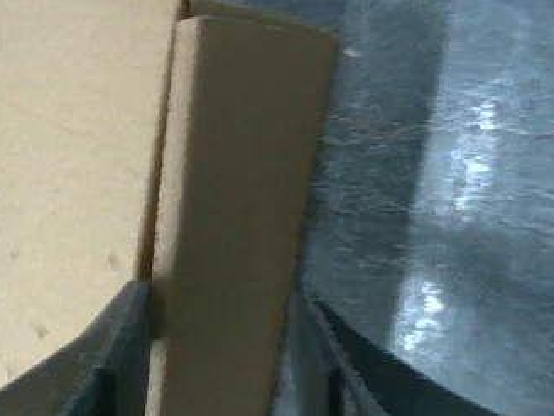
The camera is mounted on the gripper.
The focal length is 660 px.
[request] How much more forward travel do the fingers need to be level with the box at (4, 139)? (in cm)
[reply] 5.3 centimeters in the pointing direction.
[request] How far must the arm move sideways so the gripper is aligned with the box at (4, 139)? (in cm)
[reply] Probably 6.1 centimeters to the left.
